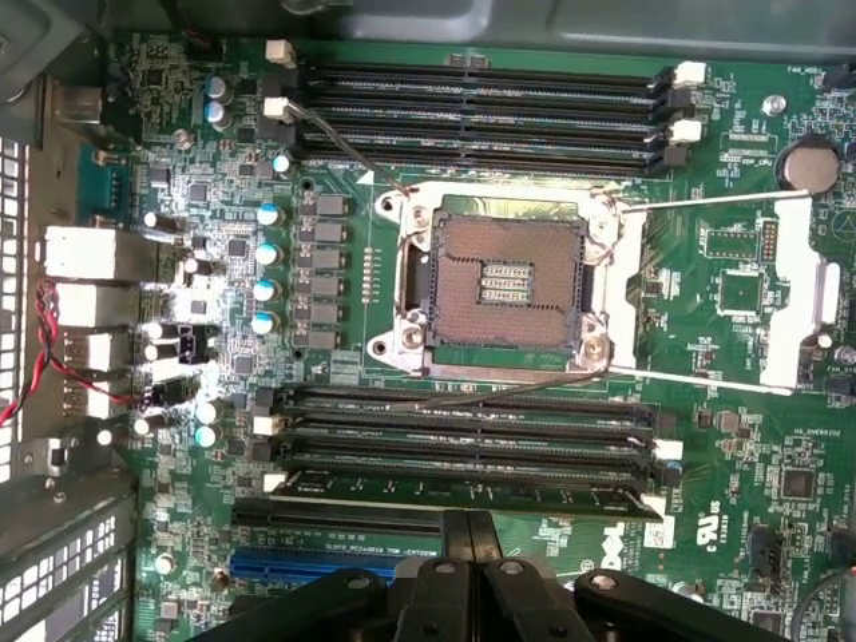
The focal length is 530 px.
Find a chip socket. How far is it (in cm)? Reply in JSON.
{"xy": [506, 280], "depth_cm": 20.7}
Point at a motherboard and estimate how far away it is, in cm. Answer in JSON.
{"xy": [569, 317], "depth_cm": 20.4}
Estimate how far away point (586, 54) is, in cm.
20.1
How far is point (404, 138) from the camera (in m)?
0.205
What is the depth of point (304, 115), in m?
0.194
